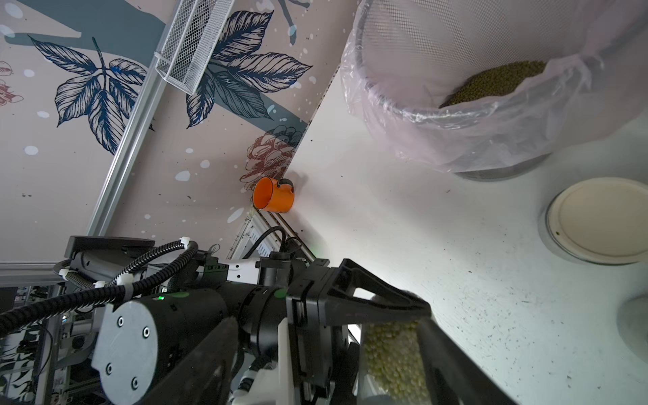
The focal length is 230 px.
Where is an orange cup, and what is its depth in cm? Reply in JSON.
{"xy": [273, 197], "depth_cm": 60.0}
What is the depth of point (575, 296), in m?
0.302
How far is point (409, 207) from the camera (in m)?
0.460
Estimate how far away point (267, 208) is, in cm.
60.9
